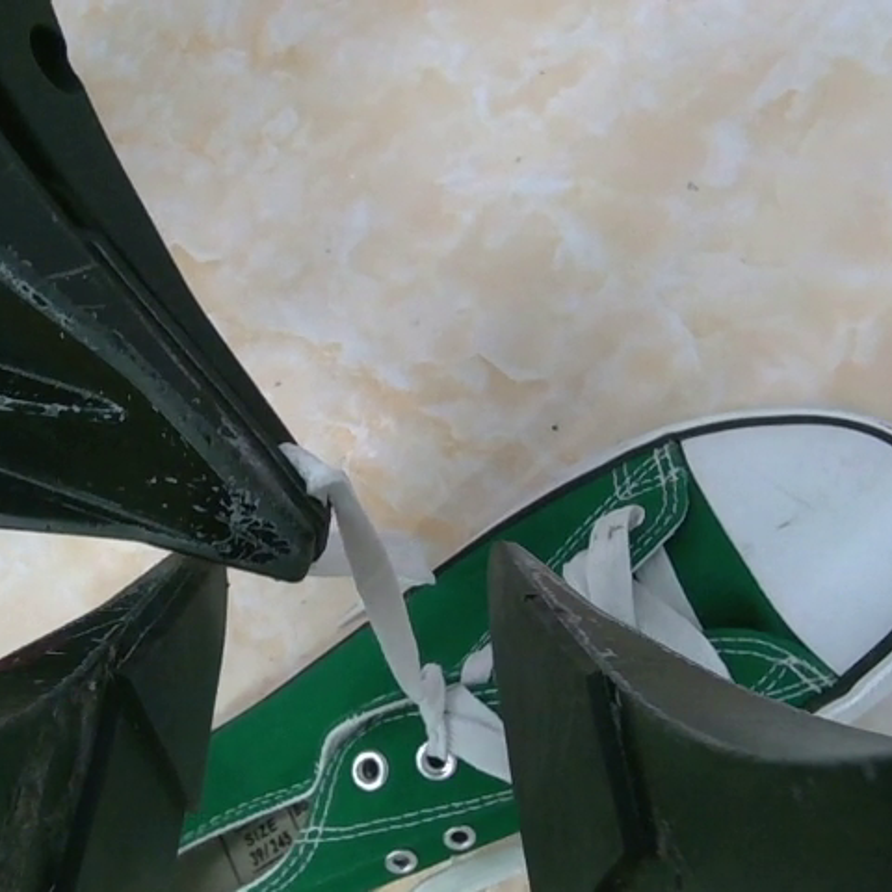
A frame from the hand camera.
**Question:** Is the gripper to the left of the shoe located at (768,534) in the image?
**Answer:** Yes

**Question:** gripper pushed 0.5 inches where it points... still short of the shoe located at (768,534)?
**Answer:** Yes

